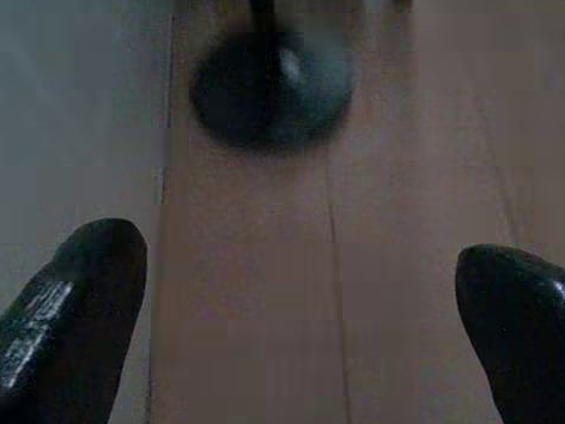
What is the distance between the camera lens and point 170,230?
81.7 centimetres

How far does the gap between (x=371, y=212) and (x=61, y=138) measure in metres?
0.499

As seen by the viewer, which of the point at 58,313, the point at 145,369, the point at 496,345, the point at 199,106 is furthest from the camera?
the point at 199,106

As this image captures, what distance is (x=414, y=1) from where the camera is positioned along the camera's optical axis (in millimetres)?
961

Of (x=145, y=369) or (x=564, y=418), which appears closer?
(x=564, y=418)

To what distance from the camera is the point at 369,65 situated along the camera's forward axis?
0.912 metres

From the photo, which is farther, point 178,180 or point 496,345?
point 178,180

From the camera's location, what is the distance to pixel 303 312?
2.483 ft

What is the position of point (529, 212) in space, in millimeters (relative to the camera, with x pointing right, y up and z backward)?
(401, -1, -803)

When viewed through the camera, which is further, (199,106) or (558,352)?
(199,106)

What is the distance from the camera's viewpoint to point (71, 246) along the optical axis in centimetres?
8.2

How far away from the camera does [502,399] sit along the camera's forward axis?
8.4 cm

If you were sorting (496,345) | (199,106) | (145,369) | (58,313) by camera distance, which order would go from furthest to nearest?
(199,106), (145,369), (496,345), (58,313)

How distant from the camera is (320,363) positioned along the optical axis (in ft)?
2.374

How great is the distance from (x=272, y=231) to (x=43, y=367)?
0.751 m

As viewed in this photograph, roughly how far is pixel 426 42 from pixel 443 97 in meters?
0.121

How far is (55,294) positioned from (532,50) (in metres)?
1.013

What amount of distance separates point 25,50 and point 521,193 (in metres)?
0.739

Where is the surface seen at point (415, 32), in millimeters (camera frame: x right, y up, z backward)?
(250, 336, -933)

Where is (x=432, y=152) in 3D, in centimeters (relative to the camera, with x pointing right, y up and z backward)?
(25.6, 10.1, -84.6)

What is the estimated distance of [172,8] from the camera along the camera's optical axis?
984mm

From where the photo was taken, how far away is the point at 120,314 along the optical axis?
84mm

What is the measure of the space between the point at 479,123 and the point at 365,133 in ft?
0.646
